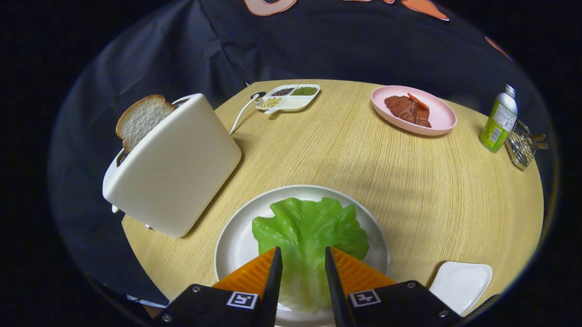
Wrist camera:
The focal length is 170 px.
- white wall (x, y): Not visible
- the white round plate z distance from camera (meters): 0.197
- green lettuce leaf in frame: Yes
